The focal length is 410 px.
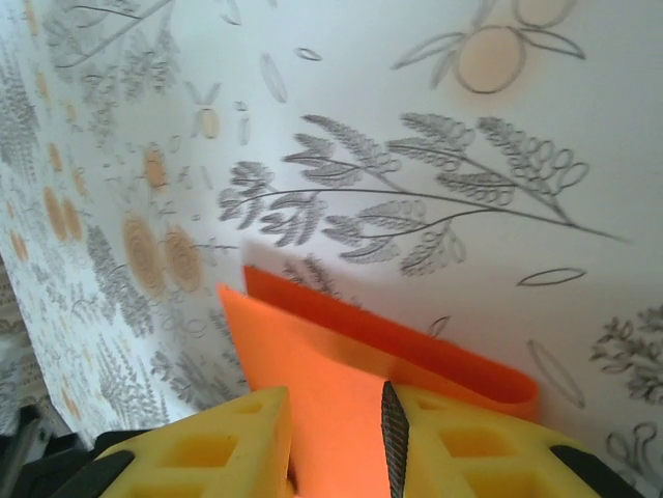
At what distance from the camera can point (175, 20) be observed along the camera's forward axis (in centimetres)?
12.5

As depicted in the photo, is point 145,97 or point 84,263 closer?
point 145,97

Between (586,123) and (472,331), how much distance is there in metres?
0.044

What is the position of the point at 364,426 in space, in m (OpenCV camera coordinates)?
(0.008, 0.048, 0.108)

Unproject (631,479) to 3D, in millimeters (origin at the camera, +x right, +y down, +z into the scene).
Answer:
(52, 41, 70)

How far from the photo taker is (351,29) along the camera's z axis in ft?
0.275

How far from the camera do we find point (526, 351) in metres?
0.077

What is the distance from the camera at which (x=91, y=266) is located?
0.262 meters

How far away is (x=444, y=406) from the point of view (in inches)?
3.03

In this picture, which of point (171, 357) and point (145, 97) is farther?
point (171, 357)

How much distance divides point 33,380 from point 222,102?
0.766 m

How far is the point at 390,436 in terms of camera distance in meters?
0.085

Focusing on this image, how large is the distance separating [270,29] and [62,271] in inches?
12.30

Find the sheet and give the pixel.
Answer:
(301, 343)

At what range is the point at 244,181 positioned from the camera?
12.4 centimetres

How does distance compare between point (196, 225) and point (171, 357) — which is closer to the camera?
point (196, 225)

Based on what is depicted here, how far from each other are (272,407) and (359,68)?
0.232ft

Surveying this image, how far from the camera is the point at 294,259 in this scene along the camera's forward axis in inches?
4.62
